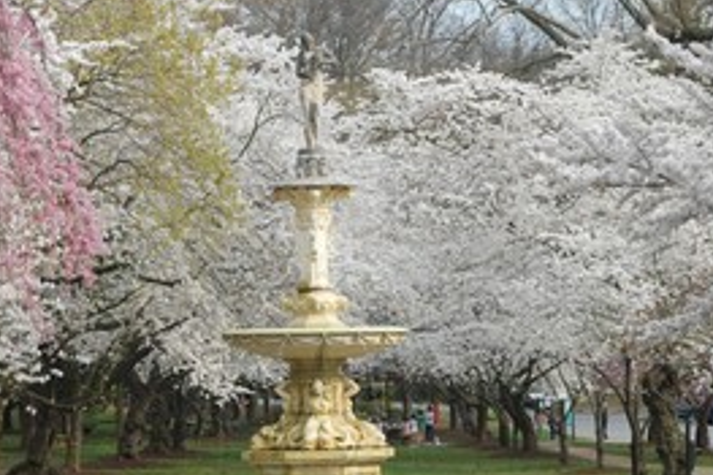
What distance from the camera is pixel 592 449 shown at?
78278 millimetres

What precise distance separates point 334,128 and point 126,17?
21.4m

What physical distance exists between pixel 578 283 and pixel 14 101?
107ft

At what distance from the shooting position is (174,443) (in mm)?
69764

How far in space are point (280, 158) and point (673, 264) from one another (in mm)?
8166

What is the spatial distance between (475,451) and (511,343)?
28218 mm

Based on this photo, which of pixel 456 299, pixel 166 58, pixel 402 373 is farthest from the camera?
pixel 402 373

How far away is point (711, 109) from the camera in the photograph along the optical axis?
15.9 m

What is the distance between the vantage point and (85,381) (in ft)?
160

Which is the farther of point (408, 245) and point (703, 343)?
point (408, 245)

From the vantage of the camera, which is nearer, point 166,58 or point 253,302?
point 166,58

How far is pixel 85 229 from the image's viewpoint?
9848mm

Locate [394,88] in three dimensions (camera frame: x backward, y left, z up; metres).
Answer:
(-54.50, -0.85, 3.35)

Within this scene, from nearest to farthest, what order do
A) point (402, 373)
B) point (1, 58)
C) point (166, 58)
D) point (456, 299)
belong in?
1. point (1, 58)
2. point (166, 58)
3. point (456, 299)
4. point (402, 373)

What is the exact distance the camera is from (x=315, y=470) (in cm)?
2512

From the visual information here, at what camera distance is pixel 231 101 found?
39.5 m

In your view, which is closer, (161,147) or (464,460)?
(161,147)

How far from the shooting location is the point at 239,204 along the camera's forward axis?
115ft

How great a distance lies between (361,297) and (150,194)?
57.1ft

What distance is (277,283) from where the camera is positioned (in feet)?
137

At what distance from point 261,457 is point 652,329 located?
9.10 metres

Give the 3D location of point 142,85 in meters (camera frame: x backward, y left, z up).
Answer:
(-32.20, 2.85, 2.02)

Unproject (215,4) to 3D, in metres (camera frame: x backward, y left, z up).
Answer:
(-35.71, 2.08, 3.44)
